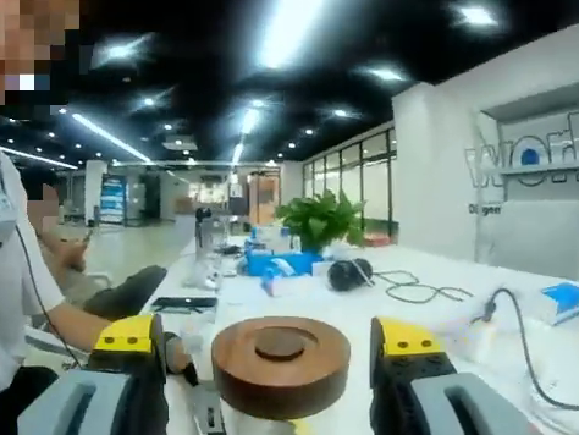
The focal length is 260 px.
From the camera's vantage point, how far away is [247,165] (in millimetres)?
5534

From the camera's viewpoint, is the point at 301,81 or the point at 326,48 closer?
the point at 326,48

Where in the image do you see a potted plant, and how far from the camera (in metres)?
(323, 218), 0.968 metres

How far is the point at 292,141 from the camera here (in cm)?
534.2

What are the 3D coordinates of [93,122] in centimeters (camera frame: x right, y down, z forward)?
(-356.5, -165.7, 346.7)

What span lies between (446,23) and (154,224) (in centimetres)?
588.6

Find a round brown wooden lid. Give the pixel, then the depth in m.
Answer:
(280, 367), 0.111 m

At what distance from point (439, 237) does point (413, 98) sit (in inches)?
75.15

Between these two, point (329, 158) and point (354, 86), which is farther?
point (329, 158)

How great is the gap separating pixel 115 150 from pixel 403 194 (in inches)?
225.62

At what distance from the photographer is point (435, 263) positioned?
3.112ft

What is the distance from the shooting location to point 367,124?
15.049 ft

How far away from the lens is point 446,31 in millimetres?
1764

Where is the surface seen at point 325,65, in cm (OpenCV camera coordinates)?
(46.2, -183.3, 273.0)

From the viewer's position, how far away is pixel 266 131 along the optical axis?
4.86 m

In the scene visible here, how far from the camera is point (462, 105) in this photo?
2.38 meters

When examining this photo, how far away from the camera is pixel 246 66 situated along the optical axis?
8.974 feet

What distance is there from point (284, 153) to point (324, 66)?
293.8cm

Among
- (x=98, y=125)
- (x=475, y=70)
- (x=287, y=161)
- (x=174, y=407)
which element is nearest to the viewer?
(x=174, y=407)
